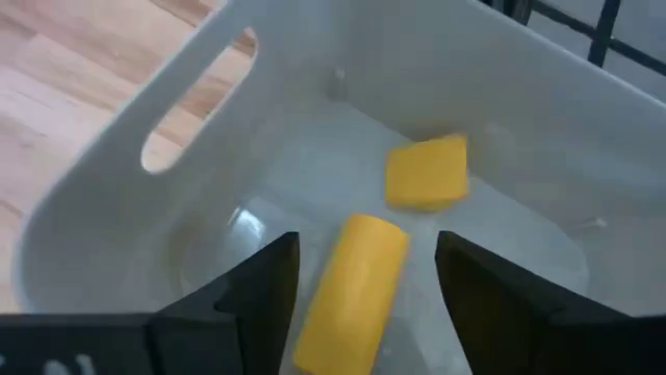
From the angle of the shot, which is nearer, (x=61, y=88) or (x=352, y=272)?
(x=352, y=272)

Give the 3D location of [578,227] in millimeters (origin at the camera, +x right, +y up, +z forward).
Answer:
(121, -18, 168)

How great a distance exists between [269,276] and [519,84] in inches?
4.72

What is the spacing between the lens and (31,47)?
0.556 feet

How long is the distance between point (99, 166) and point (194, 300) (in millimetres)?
44

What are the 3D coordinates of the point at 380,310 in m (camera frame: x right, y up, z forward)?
(0.016, -0.043, 0.120)

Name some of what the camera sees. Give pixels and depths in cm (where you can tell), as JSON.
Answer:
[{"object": "yellow bar", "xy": [353, 275], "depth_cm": 11.9}, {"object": "yellow cube", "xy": [426, 172], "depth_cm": 15.6}, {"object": "tray floor", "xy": [489, 245]}]

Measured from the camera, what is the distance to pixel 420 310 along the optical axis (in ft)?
0.50

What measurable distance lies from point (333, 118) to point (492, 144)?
8.0 cm

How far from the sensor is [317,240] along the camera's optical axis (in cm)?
15.6

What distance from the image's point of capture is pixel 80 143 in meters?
0.16

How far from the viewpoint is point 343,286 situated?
11.8cm

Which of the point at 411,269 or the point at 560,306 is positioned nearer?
the point at 560,306

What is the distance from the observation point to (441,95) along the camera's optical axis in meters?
0.15

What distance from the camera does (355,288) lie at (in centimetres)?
11.8

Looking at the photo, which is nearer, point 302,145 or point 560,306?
point 560,306

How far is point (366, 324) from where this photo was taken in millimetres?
116

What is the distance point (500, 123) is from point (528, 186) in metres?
0.04
